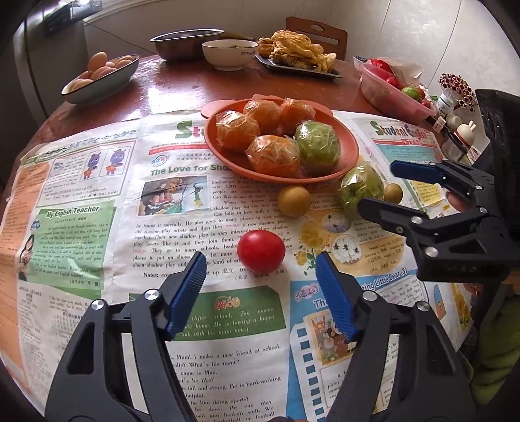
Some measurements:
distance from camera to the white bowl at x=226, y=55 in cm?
The depth of the white bowl at x=226, y=55 is 28.8cm.
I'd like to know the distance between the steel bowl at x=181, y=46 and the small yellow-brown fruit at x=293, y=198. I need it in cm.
The small yellow-brown fruit at x=293, y=198 lies at a distance from the steel bowl at x=181, y=46 of about 43.5cm.
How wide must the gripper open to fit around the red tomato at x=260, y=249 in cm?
The red tomato at x=260, y=249 has a width of 3.0cm.
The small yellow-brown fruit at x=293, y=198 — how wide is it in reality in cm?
The small yellow-brown fruit at x=293, y=198 is approximately 2.5cm in width.
